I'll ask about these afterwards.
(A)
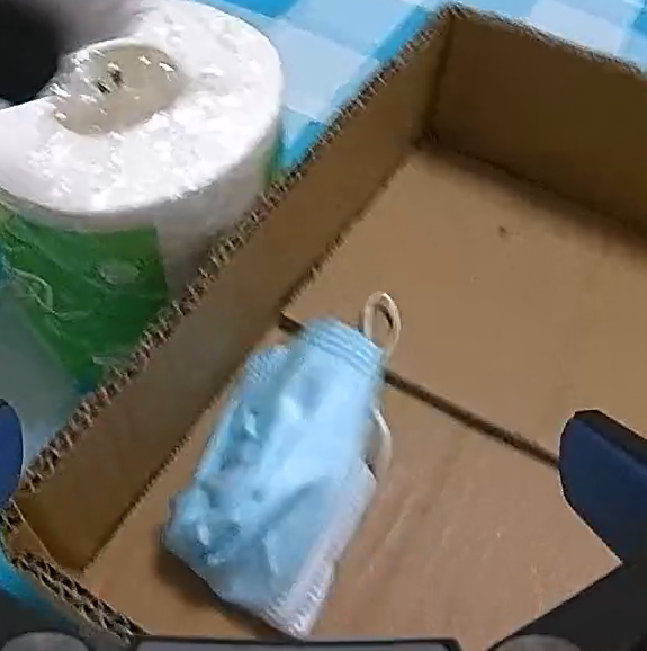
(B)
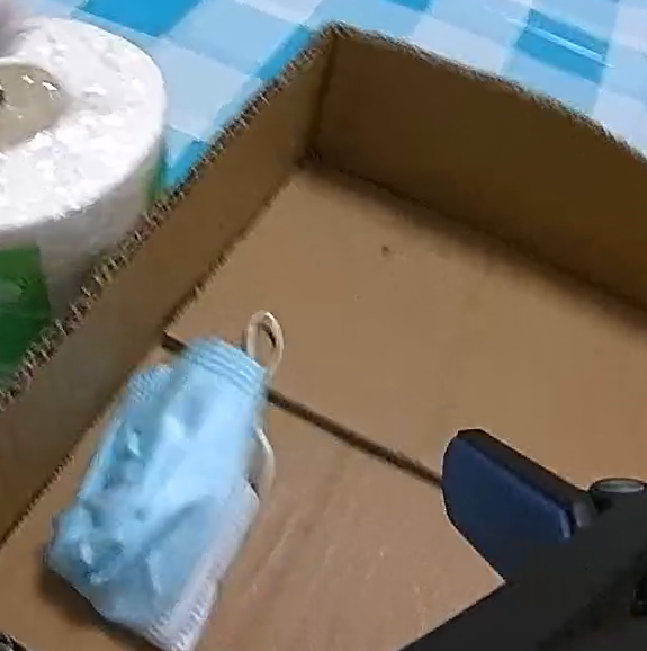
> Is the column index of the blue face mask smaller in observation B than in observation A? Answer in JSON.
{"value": "yes"}
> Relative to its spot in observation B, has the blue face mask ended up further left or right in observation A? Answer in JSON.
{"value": "right"}
